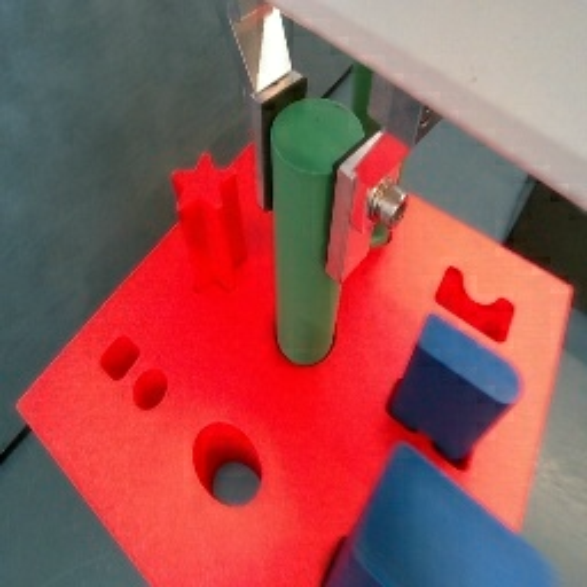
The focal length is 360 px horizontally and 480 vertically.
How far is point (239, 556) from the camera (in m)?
0.157
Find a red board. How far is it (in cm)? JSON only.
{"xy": [161, 322], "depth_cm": 21.2}
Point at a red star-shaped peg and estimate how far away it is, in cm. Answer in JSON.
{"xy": [212, 214], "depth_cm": 18.5}
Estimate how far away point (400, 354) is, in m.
0.199
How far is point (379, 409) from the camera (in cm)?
18.5
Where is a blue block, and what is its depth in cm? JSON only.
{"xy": [459, 379], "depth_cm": 13.9}
